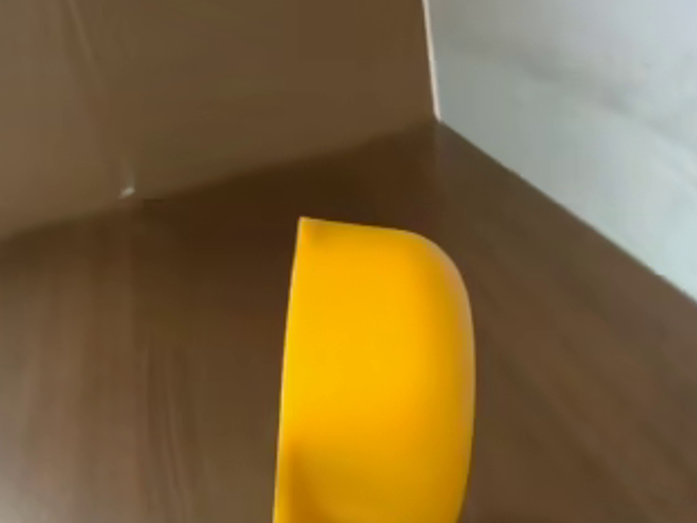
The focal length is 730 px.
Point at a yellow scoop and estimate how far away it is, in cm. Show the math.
Location: (378, 360)
Opposite edges: (281, 395), (473, 410)
Span in the image = √((473 − 281)² + (410 − 395)²) = 193 px
Actual span ≈ 3.0 cm
Distance from the camera = focal length × actual span ÷ span in the image = 730 × 3.0 ÷ 193 = 11.3 cm
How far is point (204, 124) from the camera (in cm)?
91.2
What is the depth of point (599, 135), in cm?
61.5
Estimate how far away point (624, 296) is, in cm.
56.6
